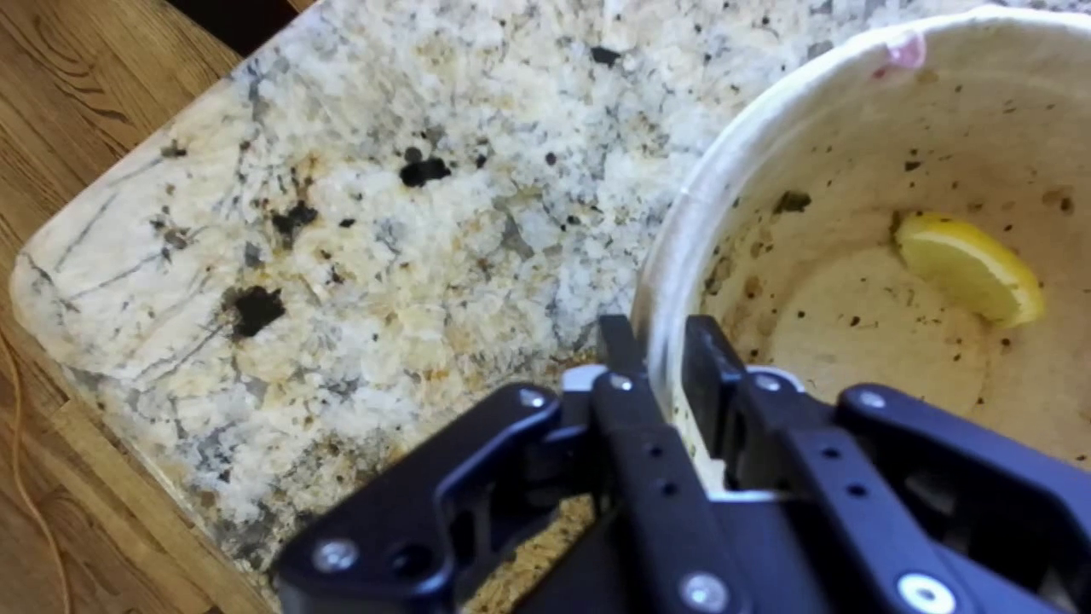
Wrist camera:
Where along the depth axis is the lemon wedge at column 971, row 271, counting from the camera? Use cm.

20.6 cm or so.

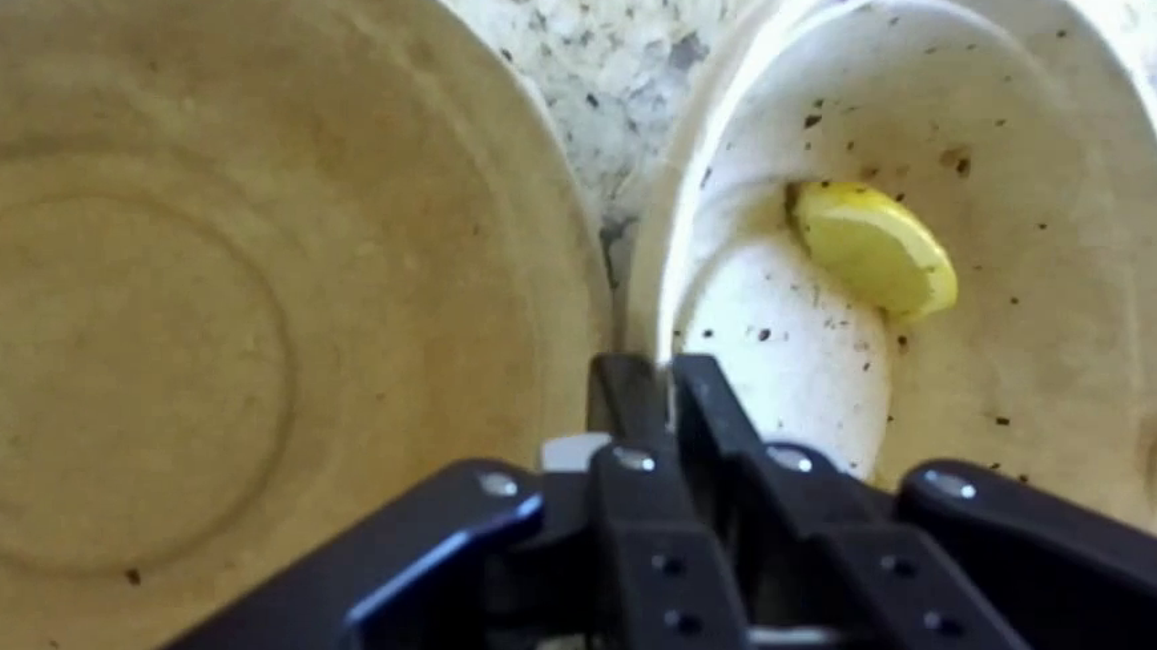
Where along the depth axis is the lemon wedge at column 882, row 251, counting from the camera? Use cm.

25.5 cm or so.

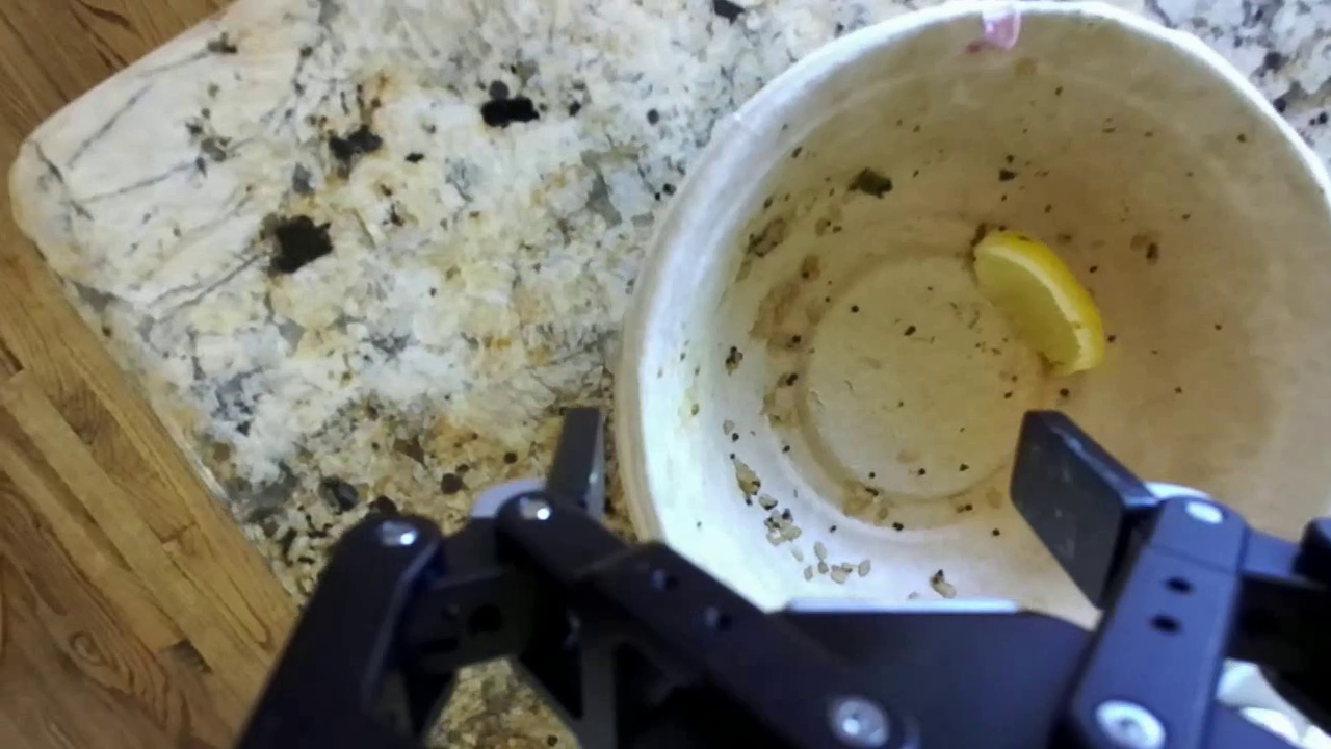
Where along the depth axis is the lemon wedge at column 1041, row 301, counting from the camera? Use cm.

24.2 cm or so.

